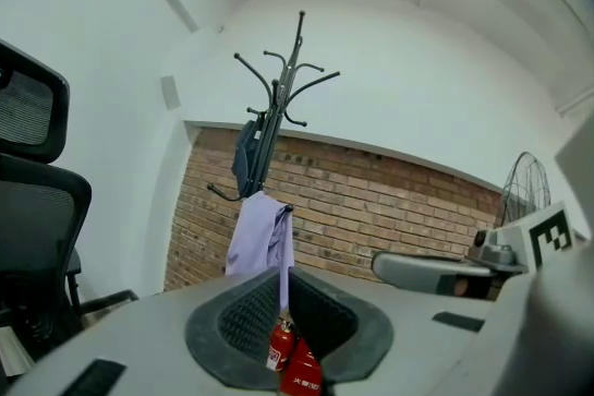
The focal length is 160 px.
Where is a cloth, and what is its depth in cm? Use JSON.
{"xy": [263, 240], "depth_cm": 39.6}
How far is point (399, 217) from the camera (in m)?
0.749
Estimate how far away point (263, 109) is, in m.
0.844
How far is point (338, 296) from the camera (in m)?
0.071
